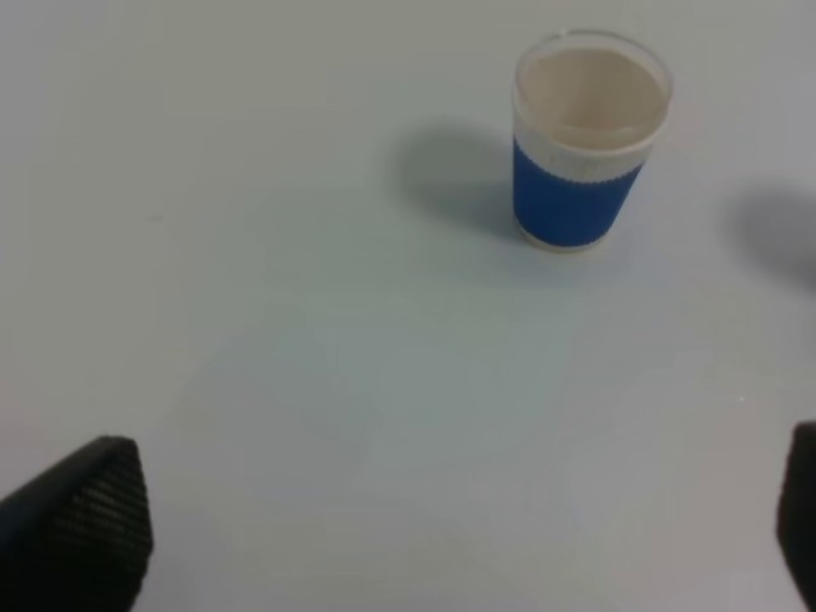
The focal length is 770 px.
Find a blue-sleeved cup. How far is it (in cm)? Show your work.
Pixel: (593, 89)
Edge pixels: (592, 31), (592, 245)
Apparent size = 245 − 31 = 214 px
Real size ≈ 10.7 cm
Distance from the camera = focal length × real size ÷ apparent size = 770 × 10.7 ÷ 214 = 38.5 cm
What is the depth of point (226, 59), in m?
0.497
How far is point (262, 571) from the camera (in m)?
0.328
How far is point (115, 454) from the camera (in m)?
0.115
